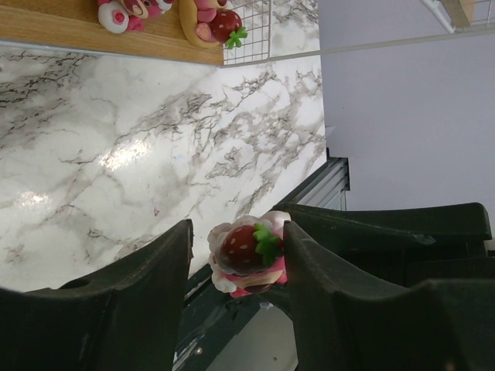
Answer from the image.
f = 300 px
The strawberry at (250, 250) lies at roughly 13.3 centimeters from the camera.
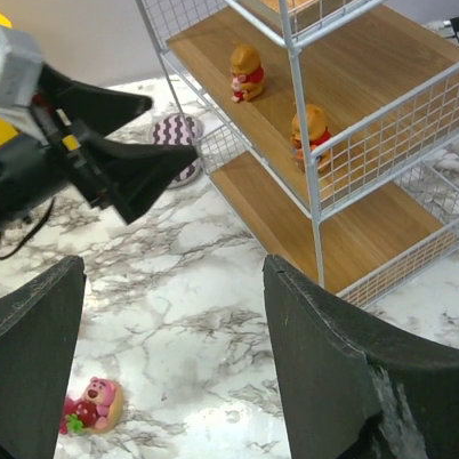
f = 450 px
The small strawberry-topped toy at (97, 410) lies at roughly 51.6 centimeters from the camera.
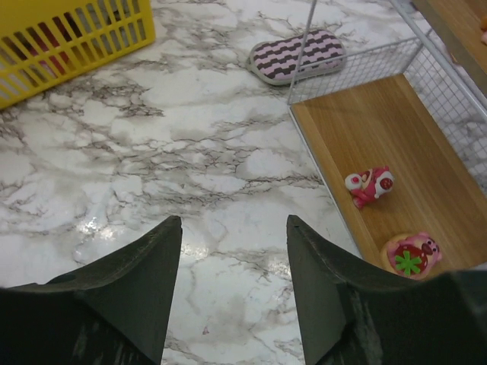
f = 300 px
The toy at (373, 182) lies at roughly 34.3 centimeters from the camera.
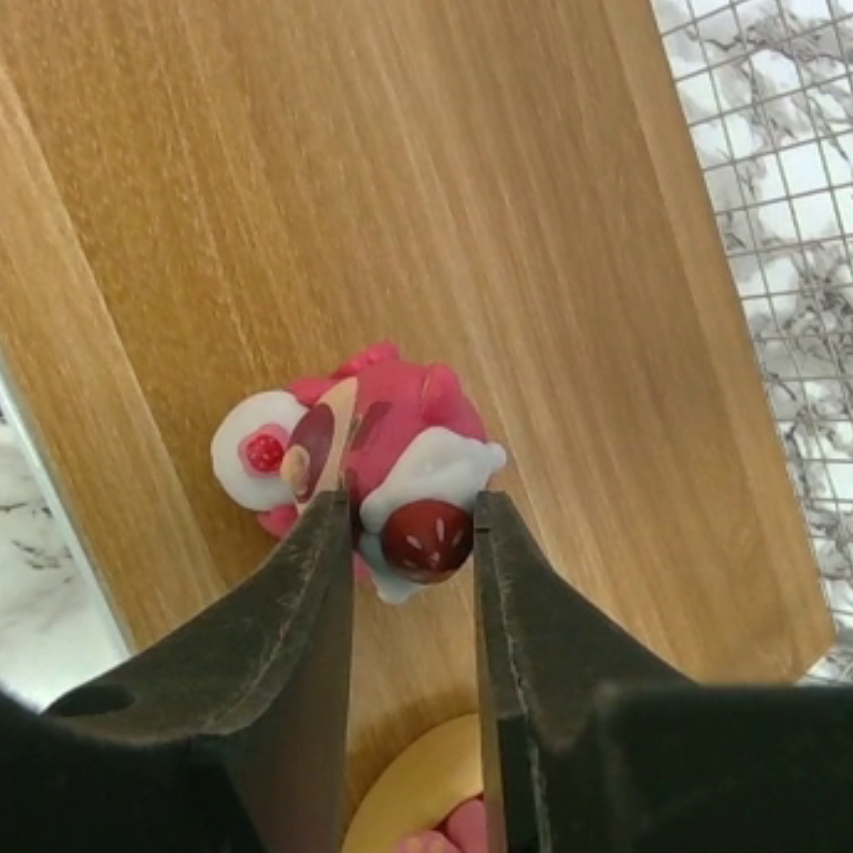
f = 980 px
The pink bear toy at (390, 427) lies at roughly 15.4 centimeters from the camera.
